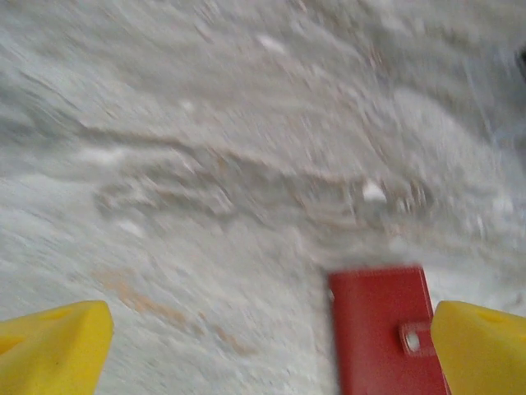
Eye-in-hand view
Is the red card holder at column 382, row 310 left or right of the robot hand?
Answer:
Right
Determine the axial distance between the fingertips and the red card holder at column 382, row 310. A rough figure will do. Don't use digits.
Answer:
Ten centimetres
